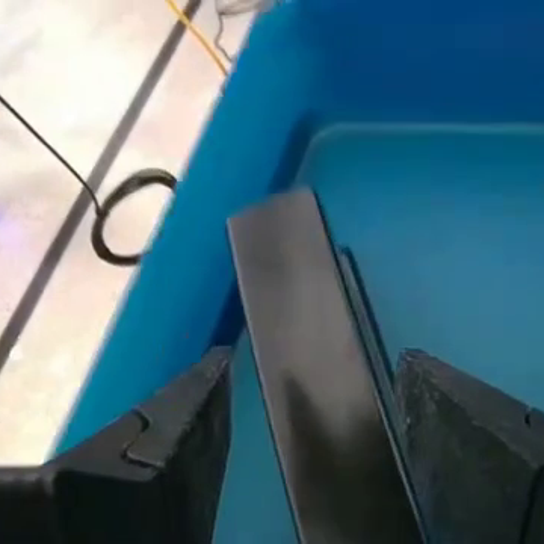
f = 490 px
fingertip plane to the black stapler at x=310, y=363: 1.4cm.
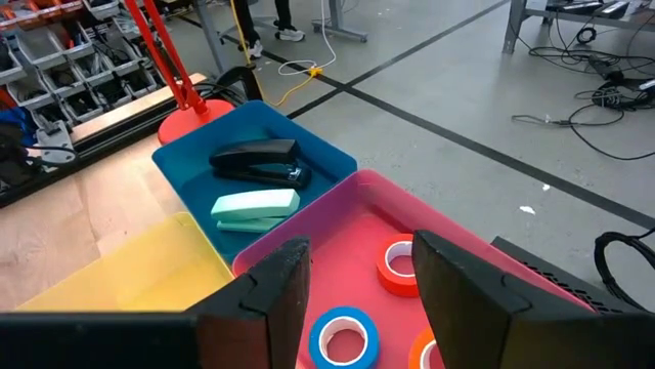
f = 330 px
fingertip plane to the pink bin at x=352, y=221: 27.2cm.
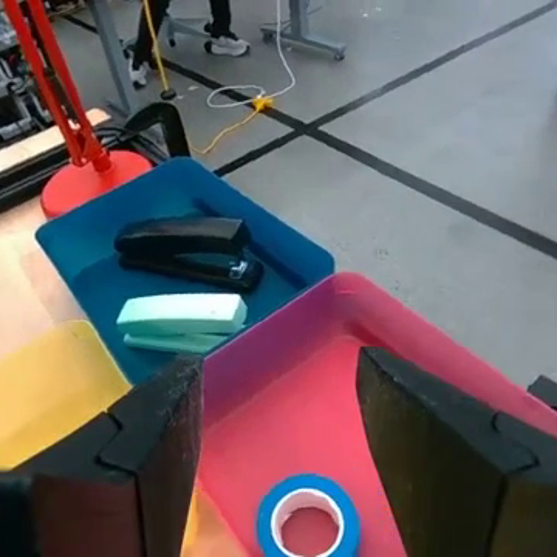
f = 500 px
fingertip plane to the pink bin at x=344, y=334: 28.1cm.
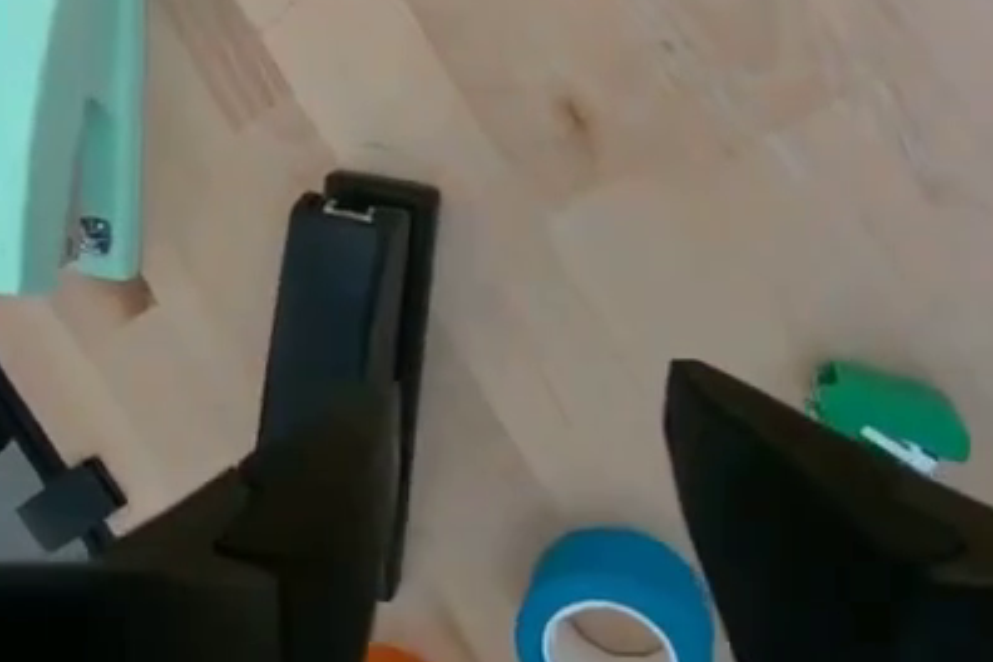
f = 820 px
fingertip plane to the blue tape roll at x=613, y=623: 11.7cm.
